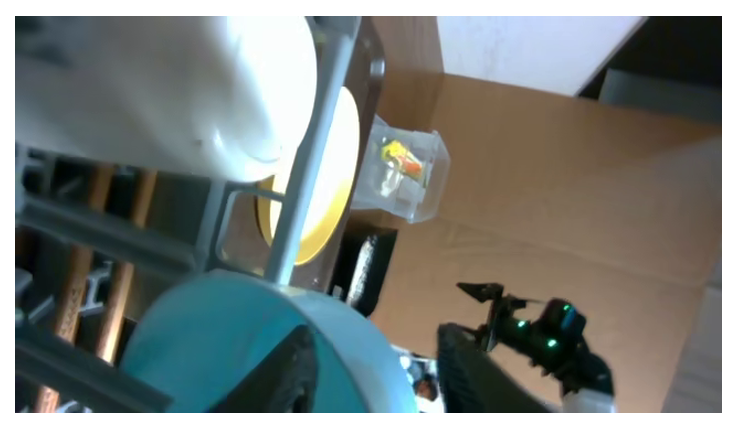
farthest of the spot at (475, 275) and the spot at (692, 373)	the spot at (692, 373)
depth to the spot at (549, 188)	978 millimeters
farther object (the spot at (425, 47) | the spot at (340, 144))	the spot at (425, 47)
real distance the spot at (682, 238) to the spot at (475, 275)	519 millimeters
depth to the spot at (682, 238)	895 millimeters
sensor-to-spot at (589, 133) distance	952 millimeters
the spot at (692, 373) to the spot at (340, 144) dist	3647 millimeters
